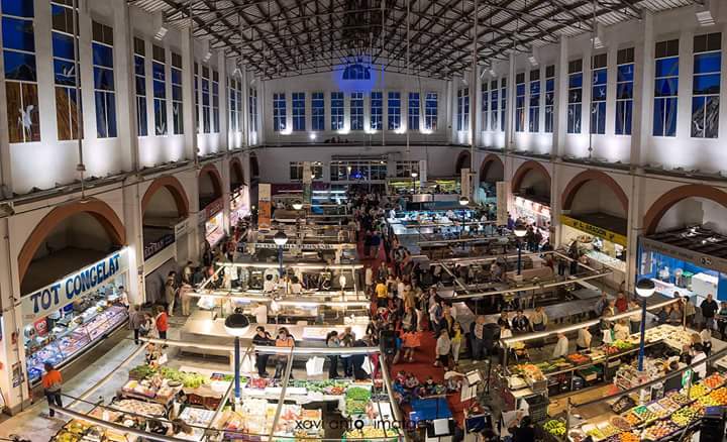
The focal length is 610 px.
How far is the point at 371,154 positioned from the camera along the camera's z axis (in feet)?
127

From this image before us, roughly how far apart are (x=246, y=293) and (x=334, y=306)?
2.08 meters

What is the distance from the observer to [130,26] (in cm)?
1542

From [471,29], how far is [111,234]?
18256mm

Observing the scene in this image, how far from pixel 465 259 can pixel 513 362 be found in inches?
189

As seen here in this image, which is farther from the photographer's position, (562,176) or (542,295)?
(562,176)

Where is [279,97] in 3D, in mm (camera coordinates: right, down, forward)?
(-5444, -7986, 39688)

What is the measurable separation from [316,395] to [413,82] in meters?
32.9

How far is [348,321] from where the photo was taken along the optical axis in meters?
13.3

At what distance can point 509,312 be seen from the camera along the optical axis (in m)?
14.3

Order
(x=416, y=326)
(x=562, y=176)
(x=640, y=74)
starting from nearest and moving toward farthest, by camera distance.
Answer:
(x=416, y=326) → (x=640, y=74) → (x=562, y=176)

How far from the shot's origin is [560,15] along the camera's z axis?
68.8 feet

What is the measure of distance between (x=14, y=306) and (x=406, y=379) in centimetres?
707

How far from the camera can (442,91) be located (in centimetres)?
4025

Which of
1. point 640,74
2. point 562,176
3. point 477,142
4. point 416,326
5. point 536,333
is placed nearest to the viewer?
point 536,333

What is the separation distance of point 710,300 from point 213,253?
1522 centimetres

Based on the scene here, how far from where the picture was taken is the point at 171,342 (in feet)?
29.3

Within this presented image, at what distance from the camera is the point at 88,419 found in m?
6.30

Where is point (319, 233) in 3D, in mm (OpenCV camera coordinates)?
(-1551, 446, 21703)

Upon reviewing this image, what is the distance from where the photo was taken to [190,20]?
61.9 feet

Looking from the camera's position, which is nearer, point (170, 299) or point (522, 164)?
point (170, 299)

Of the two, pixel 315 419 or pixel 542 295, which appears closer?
pixel 315 419

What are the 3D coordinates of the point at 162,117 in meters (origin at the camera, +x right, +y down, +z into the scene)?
(-6.01, -3.09, 18.33)
